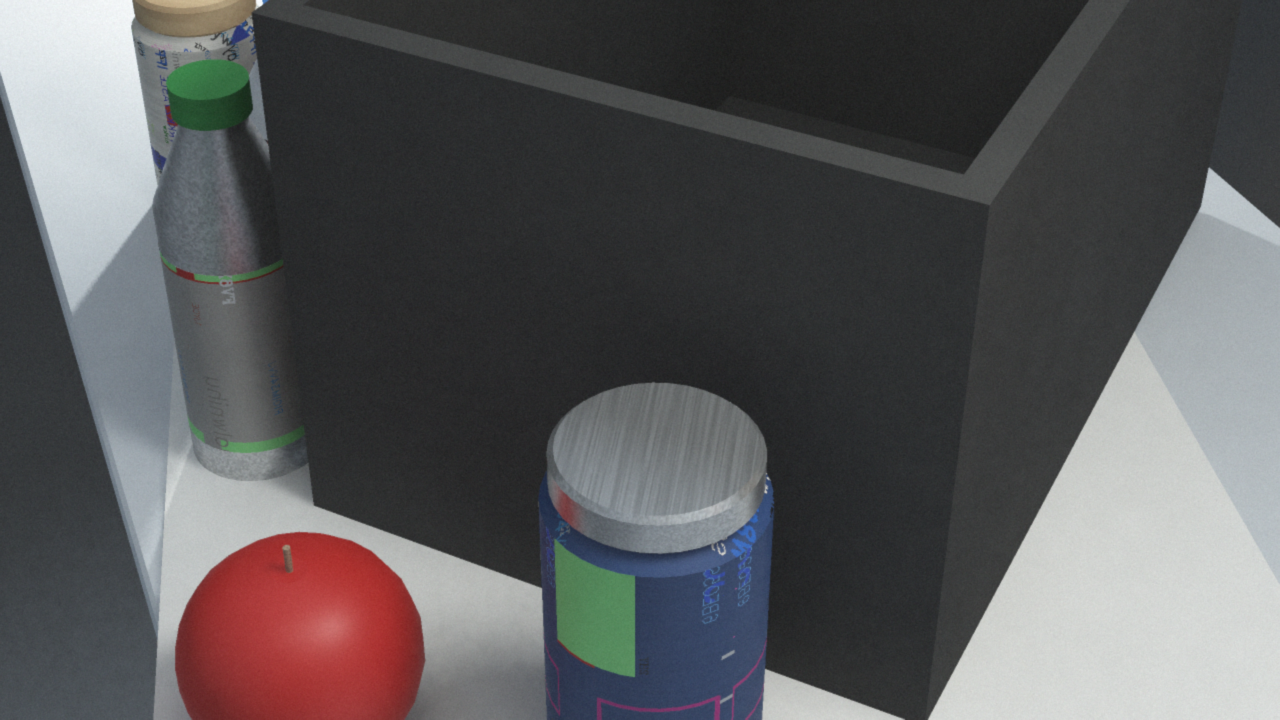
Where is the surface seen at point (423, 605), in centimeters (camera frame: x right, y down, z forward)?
(-8.2, 9.3, 77.2)

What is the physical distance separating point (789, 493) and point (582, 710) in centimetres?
10.4

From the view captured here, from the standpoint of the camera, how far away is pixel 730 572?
0.612 m

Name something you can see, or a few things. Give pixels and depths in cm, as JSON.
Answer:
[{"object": "jar", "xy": [655, 558], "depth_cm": 60.4}]

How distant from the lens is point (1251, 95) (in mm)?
2445

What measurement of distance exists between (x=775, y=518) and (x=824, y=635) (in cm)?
5.1

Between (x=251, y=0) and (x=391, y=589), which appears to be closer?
(x=391, y=589)

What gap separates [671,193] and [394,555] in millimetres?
225

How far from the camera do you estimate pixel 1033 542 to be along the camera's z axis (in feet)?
2.628

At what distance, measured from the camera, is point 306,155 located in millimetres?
710

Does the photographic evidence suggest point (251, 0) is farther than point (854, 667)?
Yes

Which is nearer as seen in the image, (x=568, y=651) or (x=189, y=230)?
(x=568, y=651)

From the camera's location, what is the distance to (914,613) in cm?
69.5

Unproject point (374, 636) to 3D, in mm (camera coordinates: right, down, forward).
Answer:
(-87, 91, 670)

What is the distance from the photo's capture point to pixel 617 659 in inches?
24.69

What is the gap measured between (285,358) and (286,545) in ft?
0.485

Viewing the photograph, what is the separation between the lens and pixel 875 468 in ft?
2.189

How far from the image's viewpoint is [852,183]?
1.998ft
